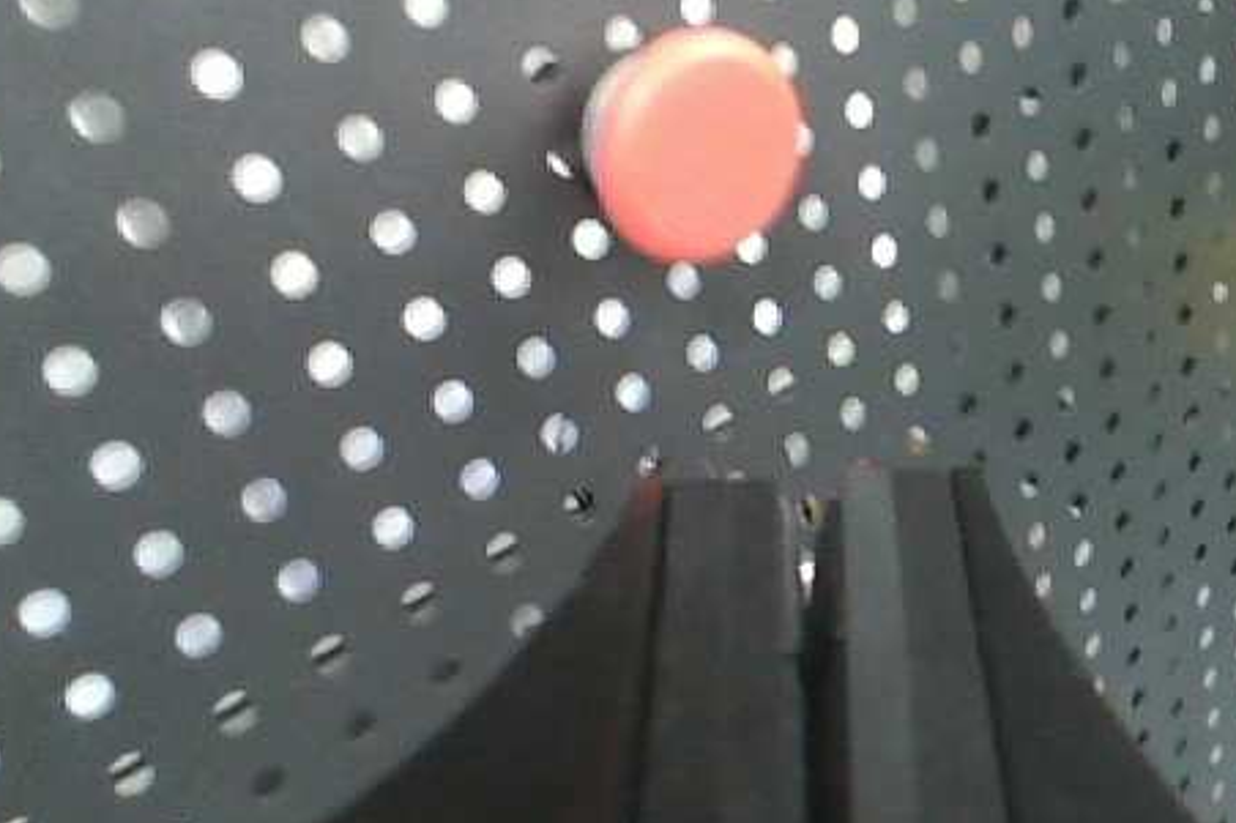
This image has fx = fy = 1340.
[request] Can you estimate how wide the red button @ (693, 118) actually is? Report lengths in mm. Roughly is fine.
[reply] 38
